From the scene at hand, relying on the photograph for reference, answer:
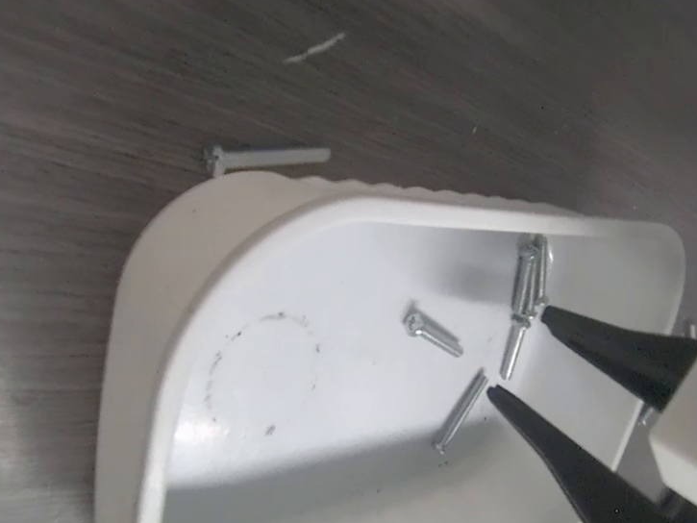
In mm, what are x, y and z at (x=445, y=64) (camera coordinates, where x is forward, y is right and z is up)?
(239, 35, 65)

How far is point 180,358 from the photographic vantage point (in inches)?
5.26

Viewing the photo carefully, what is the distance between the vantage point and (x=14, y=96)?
159mm

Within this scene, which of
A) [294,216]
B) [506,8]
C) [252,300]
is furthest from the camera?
[506,8]

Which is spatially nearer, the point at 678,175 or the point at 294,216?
the point at 294,216

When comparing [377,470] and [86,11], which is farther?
[377,470]

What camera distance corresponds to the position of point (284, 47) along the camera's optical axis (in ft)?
0.649

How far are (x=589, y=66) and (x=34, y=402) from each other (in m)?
0.252

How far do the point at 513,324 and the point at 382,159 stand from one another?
125 mm

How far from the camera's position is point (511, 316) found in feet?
1.032

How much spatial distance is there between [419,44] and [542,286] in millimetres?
135

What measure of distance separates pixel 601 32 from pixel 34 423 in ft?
0.866

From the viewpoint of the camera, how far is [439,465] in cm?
32.2

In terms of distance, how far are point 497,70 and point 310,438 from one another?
0.507 ft

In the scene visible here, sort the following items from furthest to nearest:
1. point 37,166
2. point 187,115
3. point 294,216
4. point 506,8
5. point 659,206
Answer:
1. point 659,206
2. point 506,8
3. point 187,115
4. point 37,166
5. point 294,216

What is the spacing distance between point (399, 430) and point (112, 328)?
15.0 centimetres

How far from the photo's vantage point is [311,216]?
14.5 cm

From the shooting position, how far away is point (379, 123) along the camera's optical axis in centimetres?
22.9

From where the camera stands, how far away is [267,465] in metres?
0.248

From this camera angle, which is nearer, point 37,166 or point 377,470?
point 37,166

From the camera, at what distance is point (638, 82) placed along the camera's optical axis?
0.318 metres

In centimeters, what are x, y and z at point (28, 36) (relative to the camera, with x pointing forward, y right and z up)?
(15.7, -7.5, 4.8)

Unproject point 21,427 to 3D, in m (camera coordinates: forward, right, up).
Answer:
(0.183, -0.094, -0.045)
